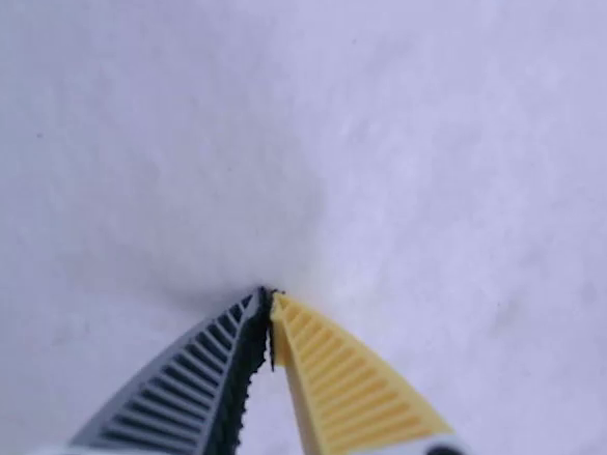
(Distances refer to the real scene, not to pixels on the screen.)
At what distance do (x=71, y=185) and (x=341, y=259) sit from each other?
7.0cm

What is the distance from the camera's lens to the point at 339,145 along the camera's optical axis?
0.116 meters

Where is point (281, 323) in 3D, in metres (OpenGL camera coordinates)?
(-0.005, -0.022, -0.108)

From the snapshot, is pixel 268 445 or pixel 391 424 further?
pixel 268 445

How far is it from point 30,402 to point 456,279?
120 millimetres

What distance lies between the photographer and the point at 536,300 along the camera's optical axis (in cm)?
12.7

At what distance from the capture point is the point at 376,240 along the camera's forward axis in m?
0.121

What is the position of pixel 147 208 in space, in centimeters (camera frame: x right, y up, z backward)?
(-3.9, 0.5, -11.7)

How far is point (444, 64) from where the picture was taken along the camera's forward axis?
11.3 centimetres

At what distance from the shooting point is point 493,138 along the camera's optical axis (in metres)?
0.117

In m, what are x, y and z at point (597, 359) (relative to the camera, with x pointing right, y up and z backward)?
(0.082, -0.037, -0.131)

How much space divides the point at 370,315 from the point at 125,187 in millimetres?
71

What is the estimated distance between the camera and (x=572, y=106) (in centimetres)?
11.7

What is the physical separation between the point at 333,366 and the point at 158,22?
86 millimetres

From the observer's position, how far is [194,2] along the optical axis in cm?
10.7

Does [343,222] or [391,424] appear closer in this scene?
[391,424]

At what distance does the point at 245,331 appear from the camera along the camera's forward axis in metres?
0.105

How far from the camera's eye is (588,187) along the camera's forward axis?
0.121 m

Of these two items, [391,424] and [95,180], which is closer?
[391,424]

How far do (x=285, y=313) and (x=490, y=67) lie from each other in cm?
7.7

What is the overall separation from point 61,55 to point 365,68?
0.232 ft
